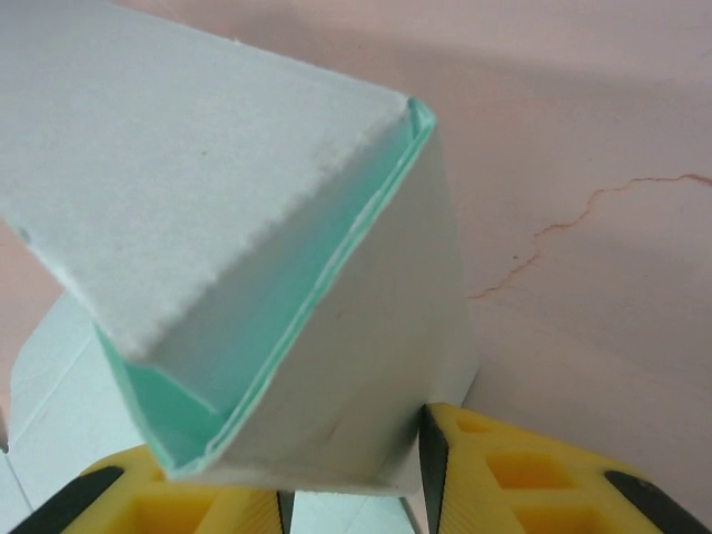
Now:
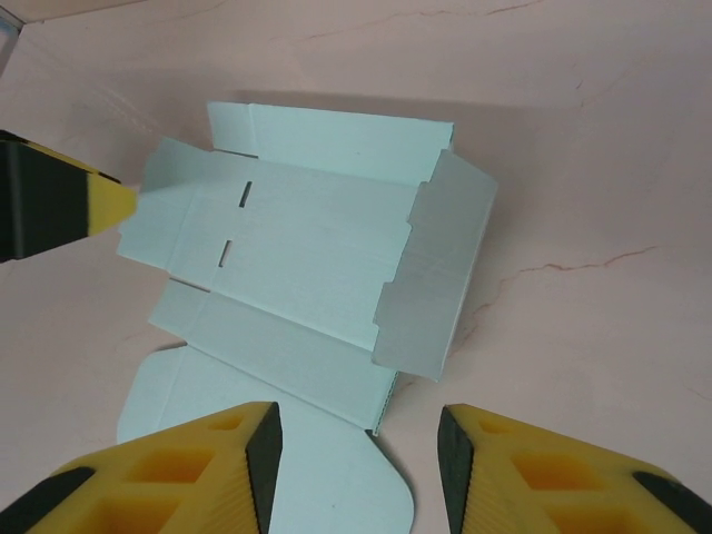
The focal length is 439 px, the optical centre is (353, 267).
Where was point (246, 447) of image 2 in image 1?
on the gripper
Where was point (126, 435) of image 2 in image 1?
[1, 327]
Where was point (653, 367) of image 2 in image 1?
out of view
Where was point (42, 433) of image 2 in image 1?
out of view
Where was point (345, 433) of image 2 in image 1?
hidden
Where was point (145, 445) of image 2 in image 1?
on the gripper
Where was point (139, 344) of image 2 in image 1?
hidden
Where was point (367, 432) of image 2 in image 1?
hidden
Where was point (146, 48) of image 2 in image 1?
out of view
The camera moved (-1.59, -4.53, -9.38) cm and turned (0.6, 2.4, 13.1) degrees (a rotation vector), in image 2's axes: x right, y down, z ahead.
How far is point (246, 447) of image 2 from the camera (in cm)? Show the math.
In image 1: it moves with the camera, so can't triangulate
Depth by eye ≈ 7.0 cm
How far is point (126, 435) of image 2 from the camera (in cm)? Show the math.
In image 1: (1, 327)
Lens distortion: small
With the camera's turn undone = (1, 327) rotated by (-0.6, -2.4, -13.1) degrees = (-7, 417)
Parallax in x = -7 − 126 = -133 px
Pixels from centre = -7 − 353 = -360 px
Depth = (focal length × move right − pixels from centre × move ahead) / parallax = (439 × (-1.59) − (-360) × (-9.38)) / (-133) = (-698.01 − 3376.8) / (-133) = -4074.81 / (-133) = 30.6 cm
